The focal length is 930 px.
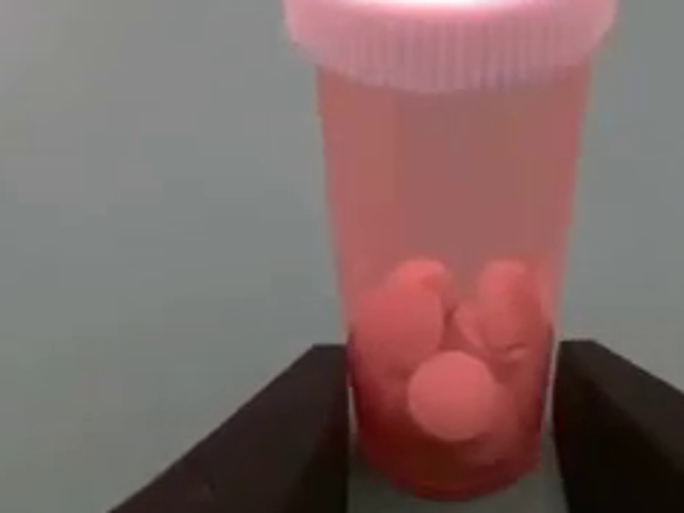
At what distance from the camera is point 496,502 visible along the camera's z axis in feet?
0.336

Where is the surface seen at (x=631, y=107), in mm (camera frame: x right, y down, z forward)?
(47, -24, 149)

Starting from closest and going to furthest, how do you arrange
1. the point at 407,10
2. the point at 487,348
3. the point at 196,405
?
the point at 407,10 → the point at 487,348 → the point at 196,405

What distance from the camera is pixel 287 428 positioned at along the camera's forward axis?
0.267 ft

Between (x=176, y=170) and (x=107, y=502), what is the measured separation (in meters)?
0.058

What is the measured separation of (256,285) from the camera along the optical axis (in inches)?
5.05

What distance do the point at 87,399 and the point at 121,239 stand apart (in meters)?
0.028

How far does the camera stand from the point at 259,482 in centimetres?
7.1

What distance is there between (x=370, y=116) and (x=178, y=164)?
0.080m

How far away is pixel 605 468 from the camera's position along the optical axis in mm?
88

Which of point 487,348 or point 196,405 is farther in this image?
point 196,405

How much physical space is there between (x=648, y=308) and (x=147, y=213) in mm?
73

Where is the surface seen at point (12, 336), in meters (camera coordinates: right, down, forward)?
(-0.044, 0.011, 0.124)

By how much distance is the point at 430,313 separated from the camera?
85 millimetres

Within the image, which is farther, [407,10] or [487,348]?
[487,348]

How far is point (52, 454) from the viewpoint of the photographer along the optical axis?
11.1 centimetres

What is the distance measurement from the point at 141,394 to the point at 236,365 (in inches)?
0.48

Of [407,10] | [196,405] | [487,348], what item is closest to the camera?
[407,10]

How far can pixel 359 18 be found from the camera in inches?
2.52

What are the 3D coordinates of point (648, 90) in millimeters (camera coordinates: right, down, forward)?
(51, -28, 153)

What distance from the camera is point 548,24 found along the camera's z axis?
0.212ft

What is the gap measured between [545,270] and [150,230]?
0.070 meters
